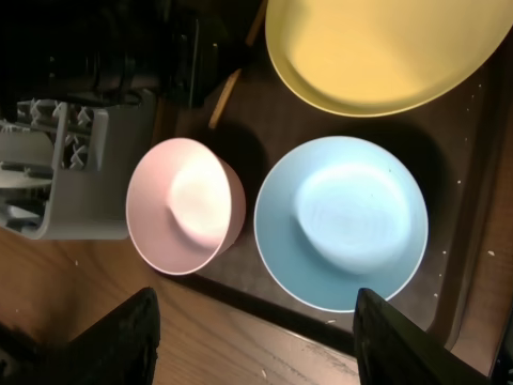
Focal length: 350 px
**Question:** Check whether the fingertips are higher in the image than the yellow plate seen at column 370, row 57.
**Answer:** No.

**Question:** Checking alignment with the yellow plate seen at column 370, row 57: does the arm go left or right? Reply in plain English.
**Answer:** Right, that's it.

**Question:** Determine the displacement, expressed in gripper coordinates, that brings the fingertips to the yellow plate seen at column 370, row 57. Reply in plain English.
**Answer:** Go 9.2 cm right, 5.4 cm up and 22.3 cm forward.

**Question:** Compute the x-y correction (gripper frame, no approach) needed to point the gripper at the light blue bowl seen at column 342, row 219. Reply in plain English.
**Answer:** Move 7.1 cm right and 6.4 cm down.

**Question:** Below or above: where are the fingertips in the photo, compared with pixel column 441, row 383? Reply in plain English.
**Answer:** The fingertips appear above pixel column 441, row 383 in the photo.

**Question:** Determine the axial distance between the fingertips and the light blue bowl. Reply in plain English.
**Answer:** Roughly 17.1 cm ahead of the tips.

